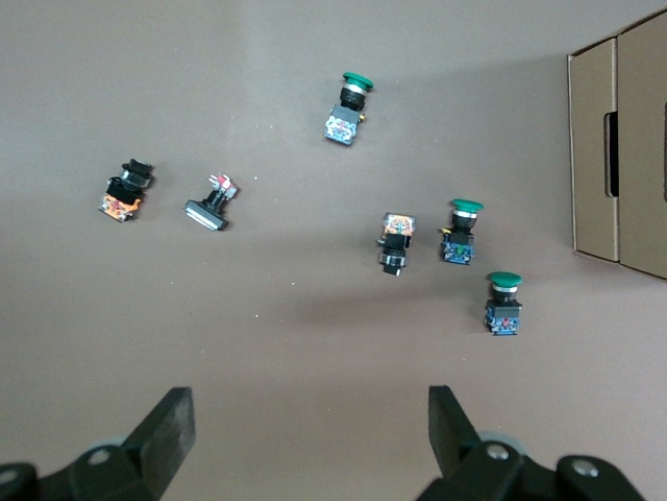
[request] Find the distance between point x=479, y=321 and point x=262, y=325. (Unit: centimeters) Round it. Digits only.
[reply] 29
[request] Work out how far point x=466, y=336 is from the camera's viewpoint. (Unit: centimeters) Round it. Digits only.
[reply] 55
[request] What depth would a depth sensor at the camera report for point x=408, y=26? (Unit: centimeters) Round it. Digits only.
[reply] 48
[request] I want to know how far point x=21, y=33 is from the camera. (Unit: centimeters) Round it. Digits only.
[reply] 48
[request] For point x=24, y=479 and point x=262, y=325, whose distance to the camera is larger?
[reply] point x=262, y=325
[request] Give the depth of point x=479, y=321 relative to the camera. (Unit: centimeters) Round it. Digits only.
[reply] 54
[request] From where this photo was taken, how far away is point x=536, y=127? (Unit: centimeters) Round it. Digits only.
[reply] 49
